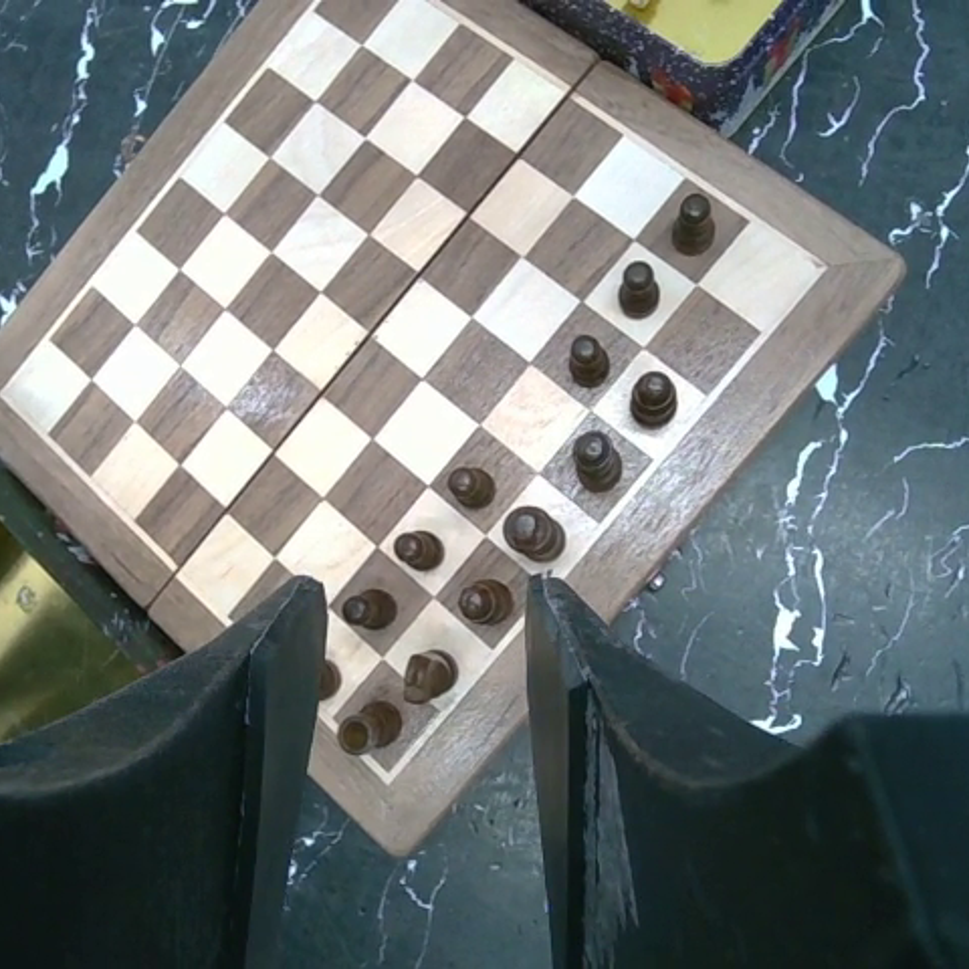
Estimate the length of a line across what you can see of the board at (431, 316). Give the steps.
Real span: about 28.6 cm
Edge pixels: (166, 631), (631, 81)
Apparent span = sqrt((631 - 166)^2 + (631 - 81)^2) = 720 px
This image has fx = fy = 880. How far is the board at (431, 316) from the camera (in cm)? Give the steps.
Distance = focal length * real span / apparent span = 880 * 28.6 / 720 = 35.0 cm
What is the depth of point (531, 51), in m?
0.350
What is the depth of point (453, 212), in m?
0.349
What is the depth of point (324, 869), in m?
0.355
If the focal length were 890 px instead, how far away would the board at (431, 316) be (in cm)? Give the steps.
Distance = focal length * real span / apparent span = 890 * 28.6 / 720 = 35.4 cm
